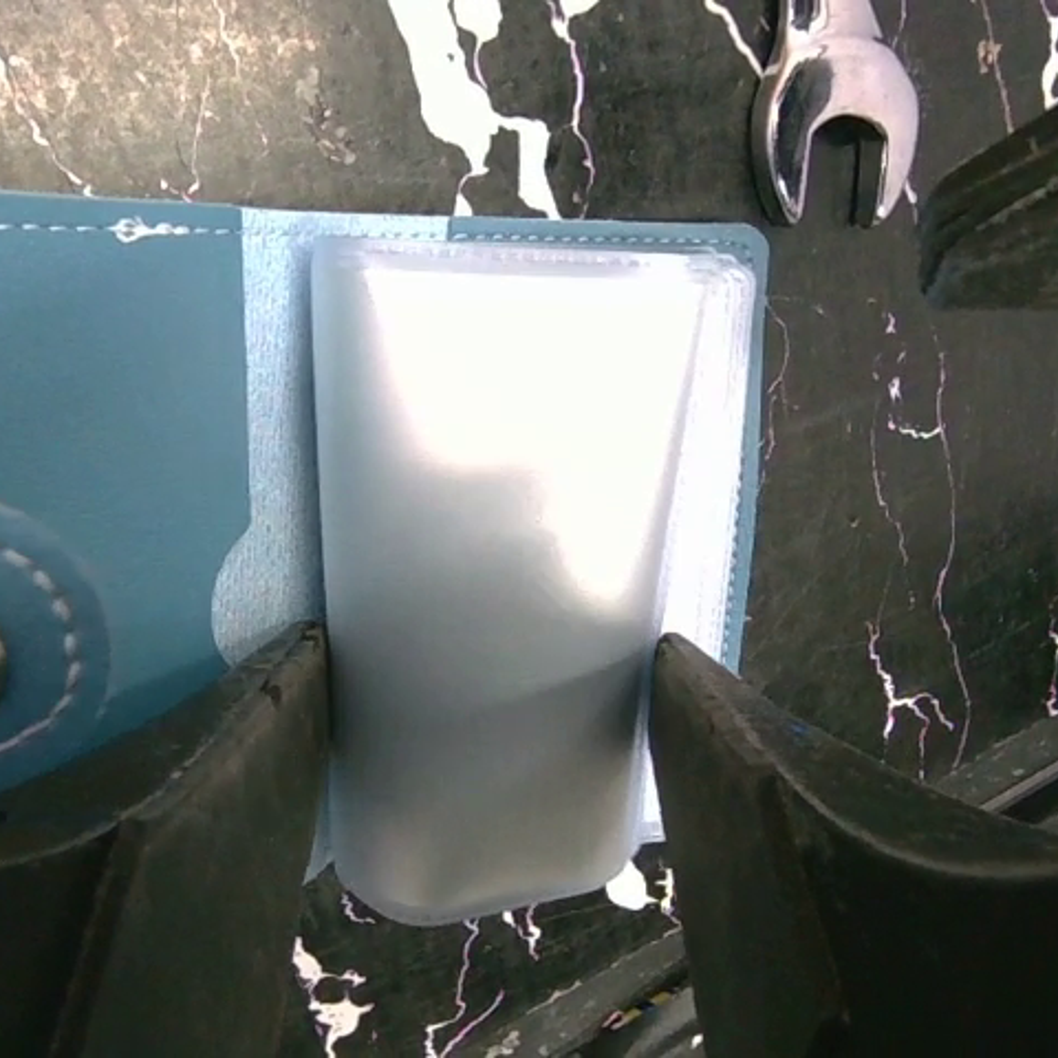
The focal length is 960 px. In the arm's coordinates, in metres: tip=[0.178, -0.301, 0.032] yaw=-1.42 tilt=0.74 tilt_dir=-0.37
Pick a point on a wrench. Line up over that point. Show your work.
Wrench: pixel (832, 71)
Spot straight below the gripper: (485, 651)
Offset right in the image ≈ 0.072 m
Offset up in the image ≈ 0.092 m
Image right, in the arm's axes = (cos(yaw), sin(yaw)) = (cos(-1.42), sin(-1.42)) = (0.150, -0.989)
Image up, in the arm's axes = (-sin(yaw), cos(yaw)) = (0.989, 0.150)
Move = offset right · image right + offset up · image up = 0.072 · (0.150, -0.989) + 0.092 · (0.989, 0.150) = (0.102, -0.057) m
Target = tip + move = (0.178, -0.301) + (0.102, -0.057) = (0.280, -0.358) m
Length of the move = √(0.102² + (-0.057)²) = 0.117 m
Already lined up (within 0.02 m)? 0.117 ≥ 0.02, so no
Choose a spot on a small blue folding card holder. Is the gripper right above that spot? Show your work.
Small blue folding card holder: pixel (20, 351)
Spot straight below the gripper: (485, 651)
Offset right in the image ≈ -0.061 m
Offset up in the image ≈ 0.048 m
Image right, in the arm's axes = (cos(yaw), sin(yaw)) = (cos(-1.42), sin(-1.42)) = (0.150, -0.989)
Image up, in the arm's axes = (-sin(yaw), cos(yaw)) = (0.989, 0.150)
Move = offset right · image right + offset up · image up = -0.061 · (0.150, -0.989) + 0.048 · (0.989, 0.150) = (0.038, 0.068) m
Target = tip + move = (0.178, -0.301) + (0.038, 0.068) = (0.216, -0.233) m
Length of the move = √(0.038² + 0.068²) = 0.078 m
Lined up (within 0.02 m)? 0.078 ≥ 0.02, so no
